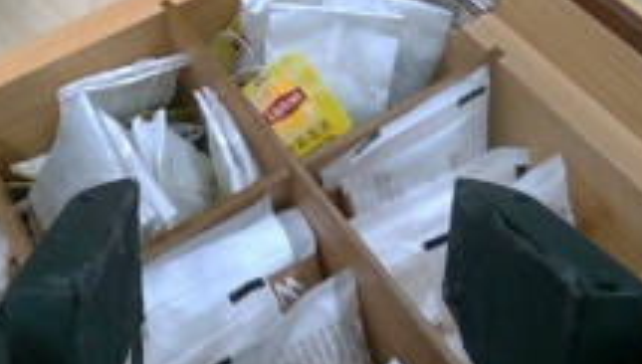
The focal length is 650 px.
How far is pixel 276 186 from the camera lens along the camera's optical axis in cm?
16.8

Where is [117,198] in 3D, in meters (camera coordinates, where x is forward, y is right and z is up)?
(0.091, -0.029, -0.002)

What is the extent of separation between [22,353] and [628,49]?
0.17 metres

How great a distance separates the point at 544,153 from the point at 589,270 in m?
0.12

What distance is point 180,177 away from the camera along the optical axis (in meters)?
0.17

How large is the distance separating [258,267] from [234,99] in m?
0.05

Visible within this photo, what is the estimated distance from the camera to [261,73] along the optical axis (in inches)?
7.71

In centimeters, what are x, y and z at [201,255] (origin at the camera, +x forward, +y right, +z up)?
(16.3, -3.1, -1.9)

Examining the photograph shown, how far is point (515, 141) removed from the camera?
0.20 meters

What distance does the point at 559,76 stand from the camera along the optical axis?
188 millimetres

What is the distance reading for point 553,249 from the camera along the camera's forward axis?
0.266 feet

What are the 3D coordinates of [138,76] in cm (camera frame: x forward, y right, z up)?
(18.9, -5.5, 3.2)

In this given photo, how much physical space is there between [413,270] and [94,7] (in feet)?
0.68

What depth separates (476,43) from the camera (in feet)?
0.64

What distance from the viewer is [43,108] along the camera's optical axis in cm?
19.0

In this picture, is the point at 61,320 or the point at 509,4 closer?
the point at 61,320

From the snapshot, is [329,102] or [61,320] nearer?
[61,320]

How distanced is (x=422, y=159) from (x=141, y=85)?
8.5 cm

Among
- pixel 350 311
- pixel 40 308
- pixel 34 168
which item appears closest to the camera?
pixel 40 308

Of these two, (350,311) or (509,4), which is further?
(509,4)

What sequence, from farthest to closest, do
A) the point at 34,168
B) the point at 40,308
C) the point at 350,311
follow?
the point at 34,168
the point at 350,311
the point at 40,308

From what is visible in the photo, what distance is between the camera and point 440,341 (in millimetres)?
147
